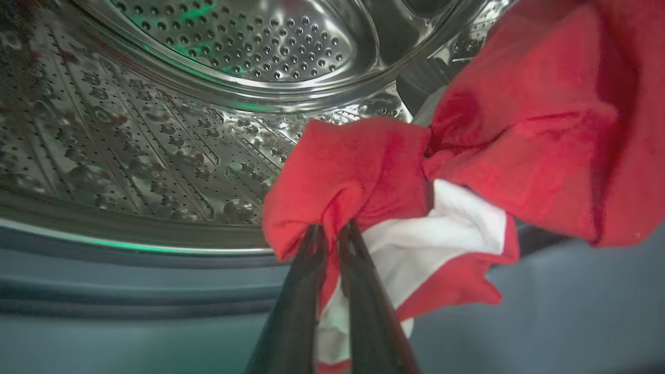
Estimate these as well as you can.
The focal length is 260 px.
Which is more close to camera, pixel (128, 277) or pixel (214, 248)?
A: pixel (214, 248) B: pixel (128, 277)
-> B: pixel (128, 277)
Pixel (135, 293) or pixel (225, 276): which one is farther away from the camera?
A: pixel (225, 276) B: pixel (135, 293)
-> A: pixel (225, 276)
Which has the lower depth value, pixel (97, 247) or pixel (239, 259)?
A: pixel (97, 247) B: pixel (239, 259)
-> A: pixel (97, 247)
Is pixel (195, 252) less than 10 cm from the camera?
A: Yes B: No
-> B: No
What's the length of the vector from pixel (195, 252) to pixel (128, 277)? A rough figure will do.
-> 3 cm
